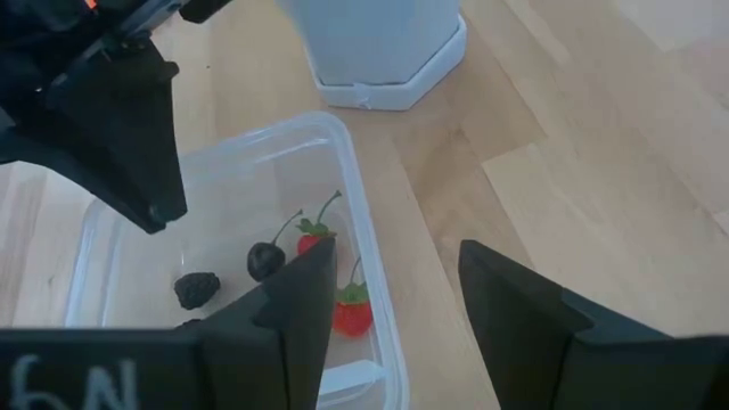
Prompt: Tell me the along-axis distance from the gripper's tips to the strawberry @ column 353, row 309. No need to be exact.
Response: It's 7 centimetres.

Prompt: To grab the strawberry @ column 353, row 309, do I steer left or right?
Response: The strawberry @ column 353, row 309? left.

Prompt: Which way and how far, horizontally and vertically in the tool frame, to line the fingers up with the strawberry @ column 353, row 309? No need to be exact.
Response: Move 2 centimetres left and 7 centimetres down.

